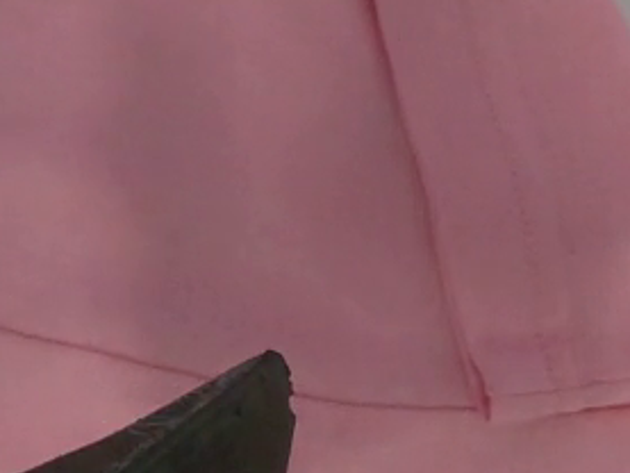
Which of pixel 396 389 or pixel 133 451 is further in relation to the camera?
pixel 396 389

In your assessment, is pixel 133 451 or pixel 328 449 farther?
pixel 328 449

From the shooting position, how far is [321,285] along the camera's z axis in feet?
0.65

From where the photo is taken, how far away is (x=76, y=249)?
0.638 feet

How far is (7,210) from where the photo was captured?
0.634 feet

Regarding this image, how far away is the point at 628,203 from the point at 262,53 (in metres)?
0.08

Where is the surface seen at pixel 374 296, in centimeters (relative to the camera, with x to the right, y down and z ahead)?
(1.2, 1.2, 19.8)

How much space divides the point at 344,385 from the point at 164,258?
41mm

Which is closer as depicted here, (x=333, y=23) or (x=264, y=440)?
(x=264, y=440)

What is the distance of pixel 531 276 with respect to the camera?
0.20m

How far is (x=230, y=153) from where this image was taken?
19.4 cm

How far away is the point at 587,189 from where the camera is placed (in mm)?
198

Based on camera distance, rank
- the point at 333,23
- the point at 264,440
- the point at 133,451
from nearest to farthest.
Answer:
the point at 133,451
the point at 264,440
the point at 333,23

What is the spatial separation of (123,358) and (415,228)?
0.193 ft

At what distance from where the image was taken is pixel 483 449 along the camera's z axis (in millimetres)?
201

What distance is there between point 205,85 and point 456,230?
0.177ft

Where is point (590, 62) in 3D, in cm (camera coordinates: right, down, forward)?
(5.6, -3.6, 19.6)

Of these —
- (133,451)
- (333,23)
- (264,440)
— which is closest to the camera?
(133,451)

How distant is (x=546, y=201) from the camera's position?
0.649ft

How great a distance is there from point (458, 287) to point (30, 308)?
7.8 centimetres

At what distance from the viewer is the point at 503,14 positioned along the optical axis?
0.19 meters

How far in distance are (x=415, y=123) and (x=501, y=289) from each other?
1.49 inches

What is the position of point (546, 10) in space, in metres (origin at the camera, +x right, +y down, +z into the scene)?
(0.046, -0.046, 0.194)
